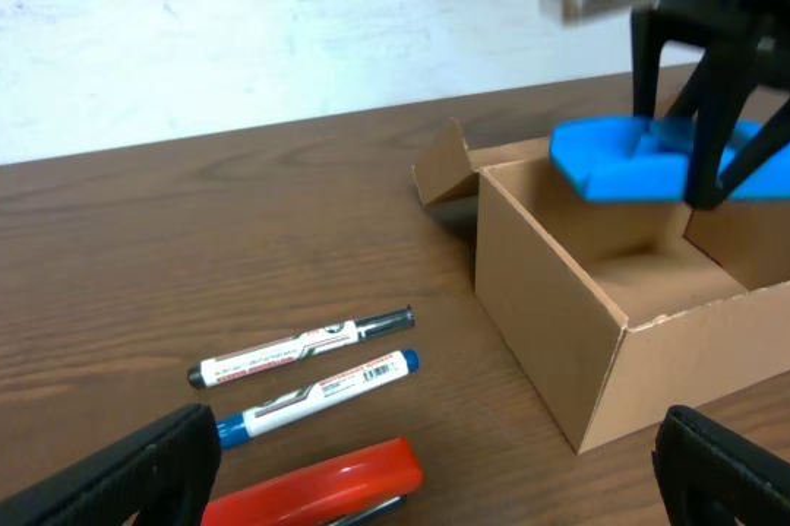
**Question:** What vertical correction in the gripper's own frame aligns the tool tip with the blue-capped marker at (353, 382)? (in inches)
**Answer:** It's 4.2 in down in the gripper's frame.

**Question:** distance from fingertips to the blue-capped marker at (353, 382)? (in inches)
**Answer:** Close to 7.3 in.

